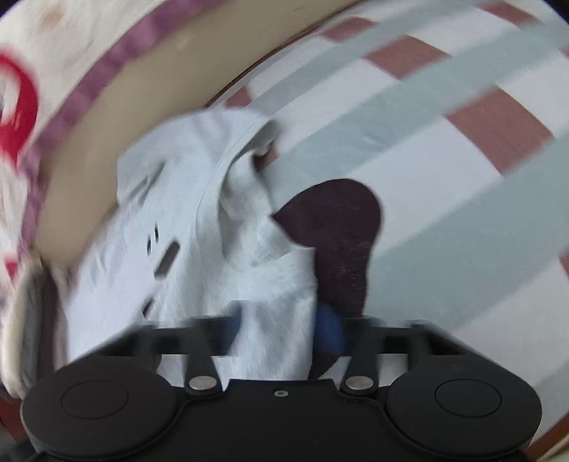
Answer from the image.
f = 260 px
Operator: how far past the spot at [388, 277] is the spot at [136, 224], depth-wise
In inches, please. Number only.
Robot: 9.1
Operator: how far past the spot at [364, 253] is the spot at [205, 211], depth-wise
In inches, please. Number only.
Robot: 1.7
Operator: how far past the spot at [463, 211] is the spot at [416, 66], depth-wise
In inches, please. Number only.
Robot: 1.9
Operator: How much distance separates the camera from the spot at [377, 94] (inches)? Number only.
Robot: 7.1
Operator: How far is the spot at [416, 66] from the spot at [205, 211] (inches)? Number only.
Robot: 8.2
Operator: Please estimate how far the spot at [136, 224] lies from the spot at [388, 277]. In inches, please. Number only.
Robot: 14.1
